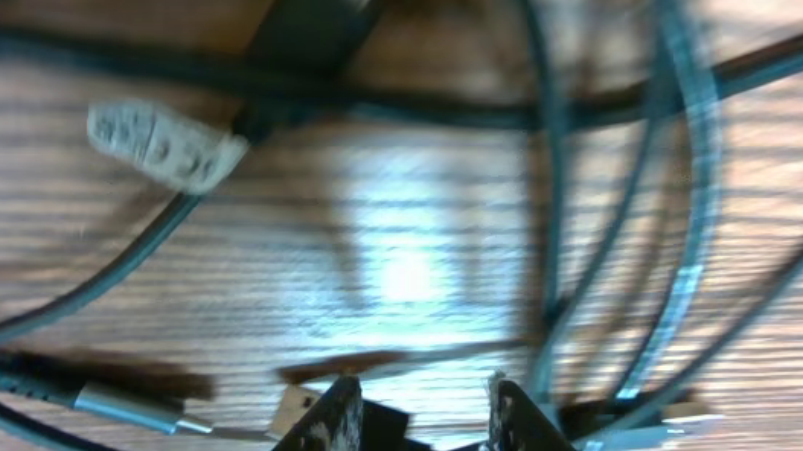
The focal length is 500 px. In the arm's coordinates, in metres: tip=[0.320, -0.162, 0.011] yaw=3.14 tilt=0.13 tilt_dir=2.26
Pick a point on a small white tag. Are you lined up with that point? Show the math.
Small white tag: at (183, 154)
Where the gripper would land: (420, 334)
Offset right in the image ≈ -0.037 m
Offset up in the image ≈ 0.048 m
Image right, in the arm's axes = (cos(yaw), sin(yaw)) = (cos(3.14), sin(3.14)) = (-1.000, 0.002)
Image up, in the arm's axes = (-sin(yaw), cos(yaw)) = (-0.002, -1.000)
Move = offset right × image right + offset up × image up = -0.037 × (-1.000, 0.002) + 0.048 × (-0.002, -1.000) = (0.037, -0.048) m
Target = tip + move = (0.320, -0.162) + (0.037, -0.048) = (0.357, -0.210) m
Distance to move = √(0.037² + (-0.048)²) = 0.061 m
Lined up (within 0.02 m)? 0.061 ≥ 0.02, so no
